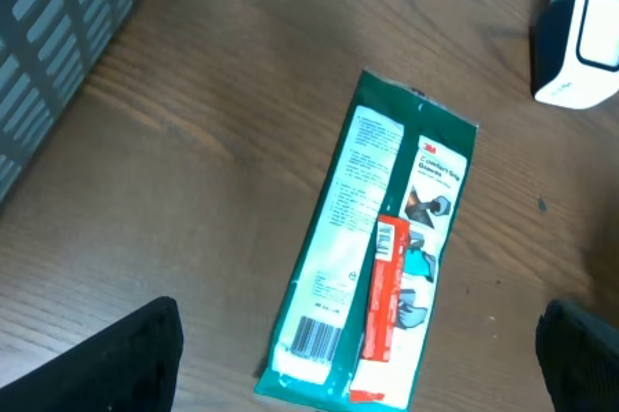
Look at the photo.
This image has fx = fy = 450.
How wide is the white barcode label at (317, 335) where the fingers would close on it?
0.036 m

What is the distance between the camera and the white barcode label at (317, 335)?
0.367 m

What's the range from the camera to the green pack?
0.435 m

